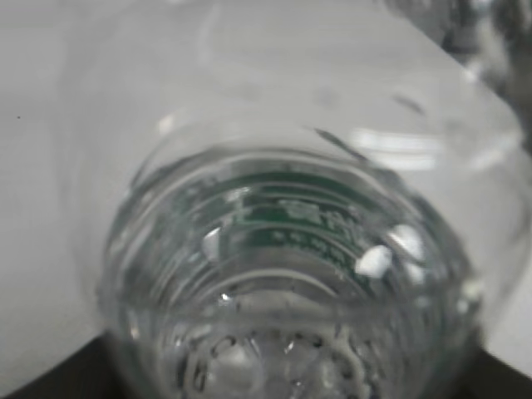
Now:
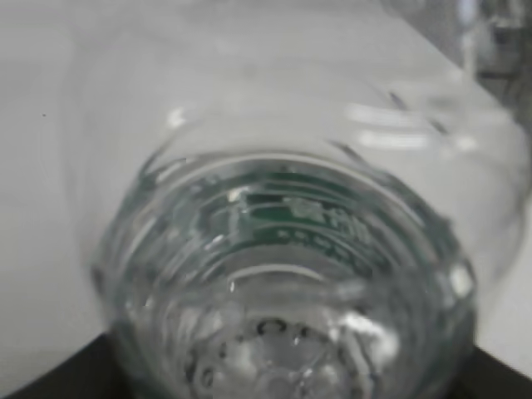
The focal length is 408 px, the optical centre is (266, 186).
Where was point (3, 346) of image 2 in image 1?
out of view
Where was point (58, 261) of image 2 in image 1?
[46, 264]
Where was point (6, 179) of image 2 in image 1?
out of view
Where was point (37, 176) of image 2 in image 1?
[18, 178]
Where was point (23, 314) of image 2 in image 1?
[14, 320]
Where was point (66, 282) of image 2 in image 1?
[55, 285]
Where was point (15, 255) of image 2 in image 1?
[1, 261]
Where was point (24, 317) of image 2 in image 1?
[15, 323]
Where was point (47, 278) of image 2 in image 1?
[36, 282]
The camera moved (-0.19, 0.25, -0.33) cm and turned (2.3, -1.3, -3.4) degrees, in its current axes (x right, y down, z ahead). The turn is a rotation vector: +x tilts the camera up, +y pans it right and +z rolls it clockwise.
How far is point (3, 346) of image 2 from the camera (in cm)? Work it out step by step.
In image 1: out of view, so can't triangulate
Depth by eye ~ 17.7 cm
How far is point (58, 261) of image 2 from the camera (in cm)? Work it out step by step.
In image 1: (46, 264)
Lens distortion: small
With the camera's turn undone = (46, 264) rotated by (-2.3, 1.3, 3.4) degrees = (51, 267)
Shift in x = 51 - 58 = -7 px, too small to triangulate
Depth by eye ~ 20.9 cm
